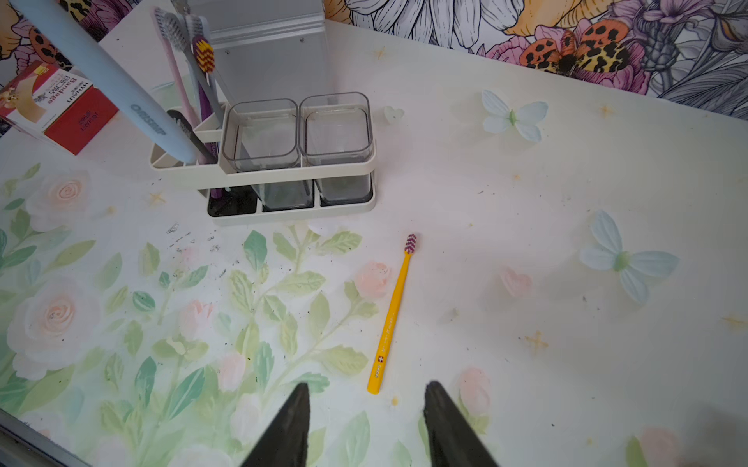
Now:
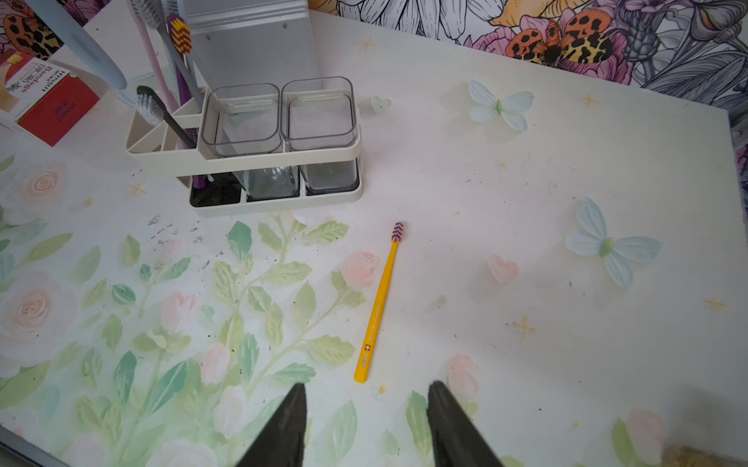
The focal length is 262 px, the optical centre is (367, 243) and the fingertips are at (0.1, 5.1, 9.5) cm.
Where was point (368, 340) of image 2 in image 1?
[381, 351]
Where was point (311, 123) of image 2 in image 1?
[328, 138]
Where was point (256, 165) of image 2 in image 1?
[274, 179]
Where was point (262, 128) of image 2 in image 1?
[279, 141]
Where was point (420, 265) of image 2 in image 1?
[432, 277]
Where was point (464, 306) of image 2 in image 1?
[477, 318]
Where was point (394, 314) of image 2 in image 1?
[406, 326]
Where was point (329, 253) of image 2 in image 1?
[343, 264]
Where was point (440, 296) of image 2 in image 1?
[452, 308]
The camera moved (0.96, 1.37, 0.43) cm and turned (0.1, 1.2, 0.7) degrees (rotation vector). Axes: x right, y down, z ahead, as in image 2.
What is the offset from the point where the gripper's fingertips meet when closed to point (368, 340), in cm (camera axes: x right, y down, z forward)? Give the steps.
Same point in image 1: (381, 351)
Lens distortion: small, but non-square pixels can throw off triangulation
Estimated depth: about 29.1 cm
Right of the camera: about 0.2 cm
Down from the camera: about 10.0 cm
From the fingertips = (right, down, depth) - fingertips = (0.2, 10.0, 29.1) - (0.1, 5.1, 9.5) = (0.1, 4.9, 19.6) cm
Between the fingers? no
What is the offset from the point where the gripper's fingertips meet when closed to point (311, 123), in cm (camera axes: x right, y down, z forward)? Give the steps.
Same point in image 1: (328, 138)
Lens distortion: small, but non-square pixels can throw off triangulation
Estimated depth: about 28.9 cm
Right of the camera: about -6.1 cm
Down from the camera: about -12.3 cm
From the fingertips = (right, down, depth) - fingertips = (-6.1, -12.3, 28.9) - (0.1, 5.1, 9.5) = (-6.2, -17.4, 19.4) cm
Between the fingers? no
